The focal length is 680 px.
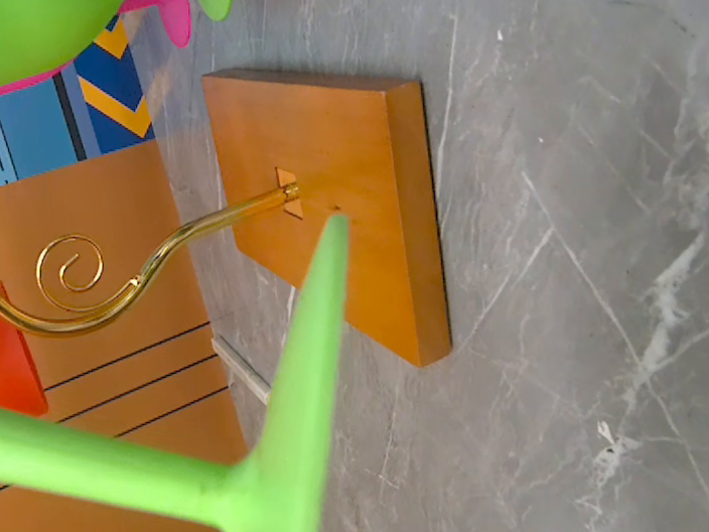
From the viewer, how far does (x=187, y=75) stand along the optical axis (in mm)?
524

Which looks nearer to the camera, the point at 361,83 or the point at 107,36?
the point at 361,83

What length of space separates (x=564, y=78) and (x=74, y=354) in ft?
1.975

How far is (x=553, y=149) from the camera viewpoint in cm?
24.0

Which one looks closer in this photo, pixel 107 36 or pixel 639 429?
pixel 639 429

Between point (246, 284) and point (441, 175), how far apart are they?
30.2 cm

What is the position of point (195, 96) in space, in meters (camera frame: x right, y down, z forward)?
(-0.131, -0.129, 0.529)

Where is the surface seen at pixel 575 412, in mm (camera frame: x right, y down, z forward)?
(79, 50, 276)

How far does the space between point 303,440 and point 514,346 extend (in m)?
0.235

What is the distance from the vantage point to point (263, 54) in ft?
1.308

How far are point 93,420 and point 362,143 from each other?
53.2 cm

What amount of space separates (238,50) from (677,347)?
30.6cm

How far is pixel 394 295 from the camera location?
31.9cm

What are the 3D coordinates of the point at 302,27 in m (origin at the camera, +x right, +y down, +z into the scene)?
(-0.029, -0.118, 0.351)

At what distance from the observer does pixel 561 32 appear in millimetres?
221

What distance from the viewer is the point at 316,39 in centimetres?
34.3

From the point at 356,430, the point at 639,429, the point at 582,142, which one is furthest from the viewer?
the point at 356,430

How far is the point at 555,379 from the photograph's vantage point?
0.279 meters

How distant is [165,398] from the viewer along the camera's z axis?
73.7 cm

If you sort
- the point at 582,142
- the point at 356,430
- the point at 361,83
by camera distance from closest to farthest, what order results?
the point at 582,142
the point at 361,83
the point at 356,430

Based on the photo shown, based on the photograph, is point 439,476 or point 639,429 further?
point 439,476

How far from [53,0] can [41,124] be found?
35.0cm

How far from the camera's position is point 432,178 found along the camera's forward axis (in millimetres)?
298
